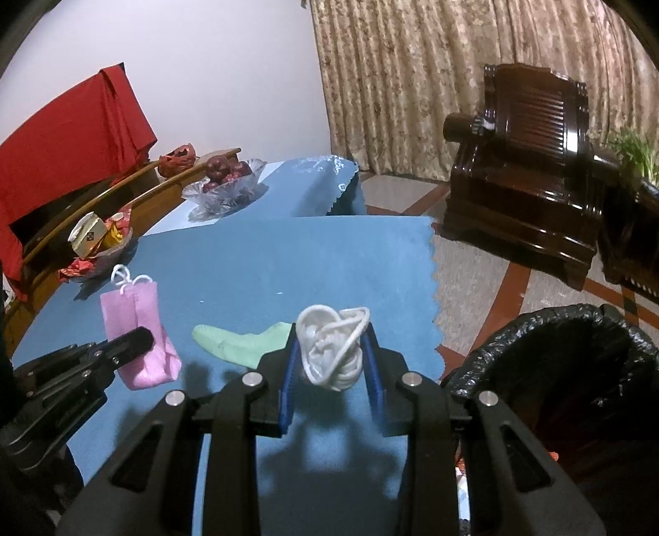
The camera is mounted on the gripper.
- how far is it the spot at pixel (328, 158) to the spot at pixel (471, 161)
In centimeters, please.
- 65.5 cm
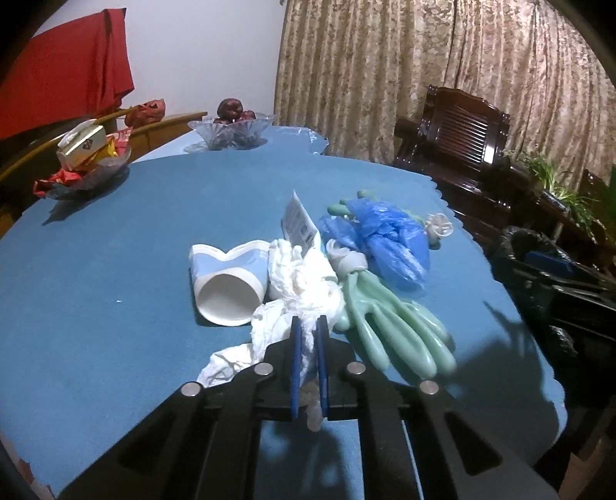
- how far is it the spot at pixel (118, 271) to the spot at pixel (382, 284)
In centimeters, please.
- 28.2 cm
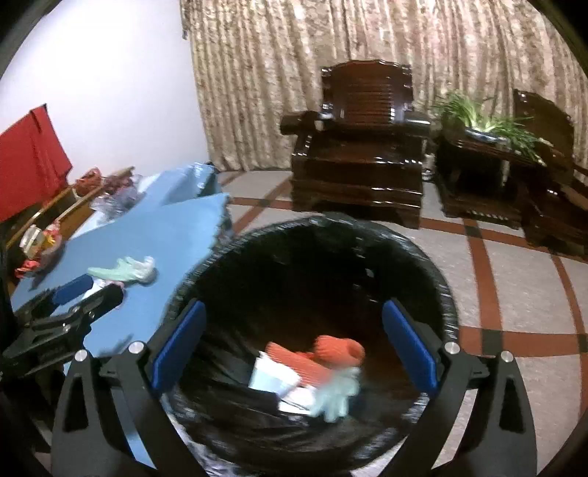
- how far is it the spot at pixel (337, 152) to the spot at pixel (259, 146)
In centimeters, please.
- 120.9 cm
